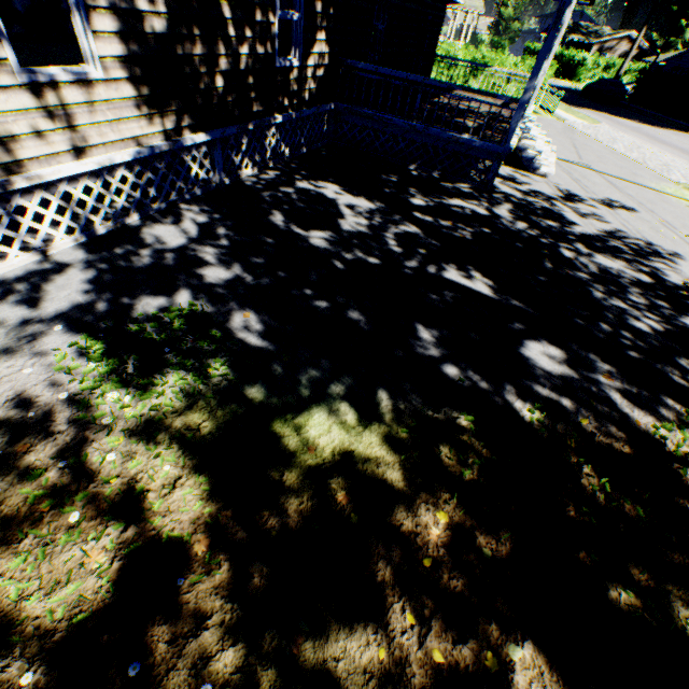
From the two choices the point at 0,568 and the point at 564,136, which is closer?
the point at 0,568

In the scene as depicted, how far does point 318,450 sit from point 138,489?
1.52 metres

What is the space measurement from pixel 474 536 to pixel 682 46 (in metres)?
106

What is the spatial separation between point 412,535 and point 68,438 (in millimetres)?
3135

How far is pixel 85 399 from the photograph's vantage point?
329 cm

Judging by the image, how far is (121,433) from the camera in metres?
3.17

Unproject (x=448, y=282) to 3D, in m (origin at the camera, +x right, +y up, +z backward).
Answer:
(1.76, 1.05, -5.83)

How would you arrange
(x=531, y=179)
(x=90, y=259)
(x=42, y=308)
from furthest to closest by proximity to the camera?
(x=531, y=179)
(x=90, y=259)
(x=42, y=308)

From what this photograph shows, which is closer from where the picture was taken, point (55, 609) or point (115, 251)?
point (55, 609)

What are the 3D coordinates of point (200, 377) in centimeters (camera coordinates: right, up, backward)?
(-156, -36, -374)

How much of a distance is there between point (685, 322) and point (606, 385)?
299cm

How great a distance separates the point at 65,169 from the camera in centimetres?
448

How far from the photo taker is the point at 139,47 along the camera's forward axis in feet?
15.7

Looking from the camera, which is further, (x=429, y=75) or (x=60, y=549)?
(x=429, y=75)

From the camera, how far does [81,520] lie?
8.52 ft

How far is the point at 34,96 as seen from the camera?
4016mm

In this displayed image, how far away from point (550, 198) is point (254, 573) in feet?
37.4

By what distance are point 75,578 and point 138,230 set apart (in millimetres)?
5004

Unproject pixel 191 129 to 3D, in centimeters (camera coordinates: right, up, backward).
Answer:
(-269, 377, -605)

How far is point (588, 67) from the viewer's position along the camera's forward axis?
4391 cm

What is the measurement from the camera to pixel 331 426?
353 centimetres

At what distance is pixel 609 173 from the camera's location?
12.9m

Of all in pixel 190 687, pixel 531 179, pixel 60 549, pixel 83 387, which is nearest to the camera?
pixel 190 687
